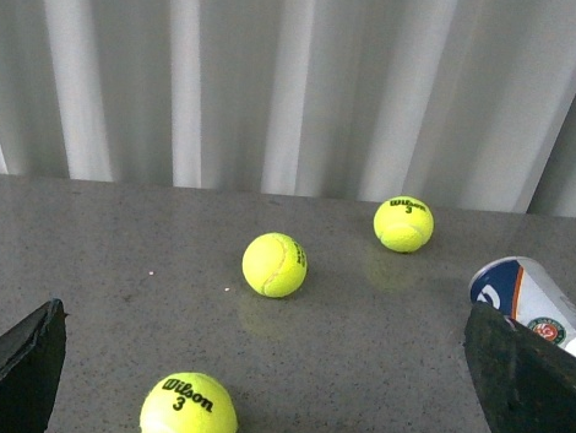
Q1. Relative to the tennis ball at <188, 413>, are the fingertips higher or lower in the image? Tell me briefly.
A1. In the image, the fingertips appear higher than the tennis ball at <188, 413>.

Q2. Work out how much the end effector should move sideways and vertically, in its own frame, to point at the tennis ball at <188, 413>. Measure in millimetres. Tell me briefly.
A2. It's 28 millimeters left and 210 millimeters down.

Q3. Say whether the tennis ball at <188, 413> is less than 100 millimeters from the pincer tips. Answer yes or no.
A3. No

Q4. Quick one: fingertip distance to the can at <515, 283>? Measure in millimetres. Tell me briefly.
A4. The can at <515, 283> lies roughly 392 millimeters from the fingertips.

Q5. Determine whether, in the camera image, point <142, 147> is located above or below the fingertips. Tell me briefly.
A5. Point <142, 147> appears above the fingertips in the camera image.

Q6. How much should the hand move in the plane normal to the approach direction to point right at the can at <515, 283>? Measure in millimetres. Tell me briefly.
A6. Move 243 millimeters right and 182 millimeters down.

